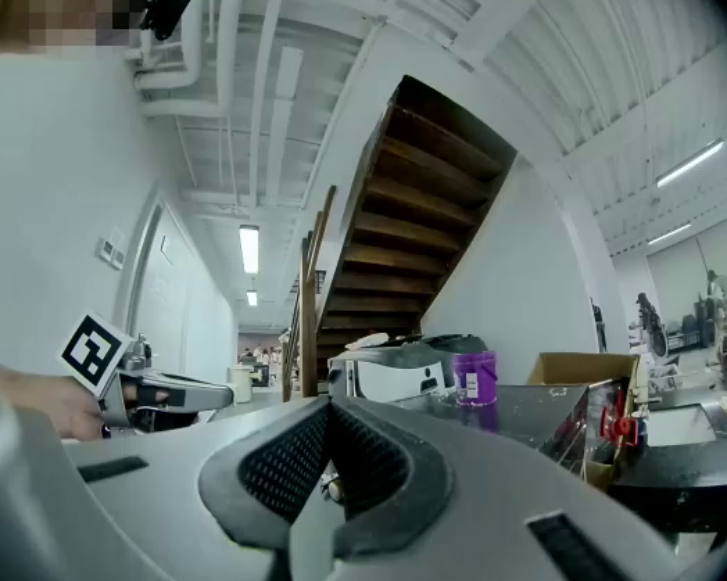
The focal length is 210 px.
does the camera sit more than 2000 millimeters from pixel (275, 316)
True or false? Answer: true
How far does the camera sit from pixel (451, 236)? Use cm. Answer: Maybe 194.7 centimeters.
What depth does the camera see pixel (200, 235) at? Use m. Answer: About 1.920 meters from the camera.
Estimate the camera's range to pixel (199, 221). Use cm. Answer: Pixel (199, 221) sits about 182.9 centimeters away.
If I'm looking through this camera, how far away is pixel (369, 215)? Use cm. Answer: It's about 153.7 centimeters away.
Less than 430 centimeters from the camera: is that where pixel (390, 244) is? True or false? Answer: true
